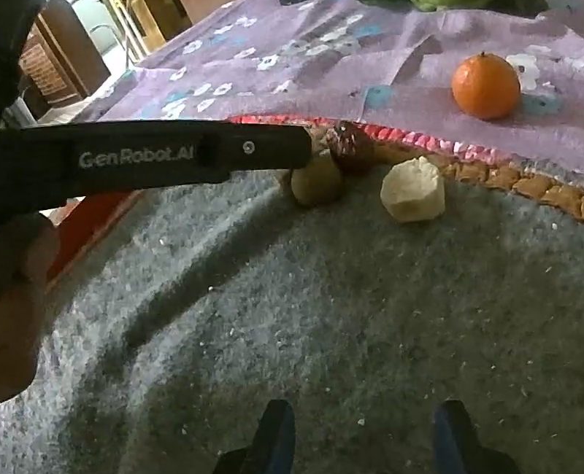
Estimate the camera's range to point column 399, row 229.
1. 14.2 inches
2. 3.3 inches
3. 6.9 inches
3
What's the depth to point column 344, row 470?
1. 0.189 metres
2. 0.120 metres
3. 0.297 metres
2
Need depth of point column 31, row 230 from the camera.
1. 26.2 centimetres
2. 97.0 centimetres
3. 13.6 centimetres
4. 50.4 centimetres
3
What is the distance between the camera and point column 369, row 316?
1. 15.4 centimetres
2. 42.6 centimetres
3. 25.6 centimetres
1
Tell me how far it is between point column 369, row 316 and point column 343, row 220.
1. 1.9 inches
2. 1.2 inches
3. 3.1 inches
1
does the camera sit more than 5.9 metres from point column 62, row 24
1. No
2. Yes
1
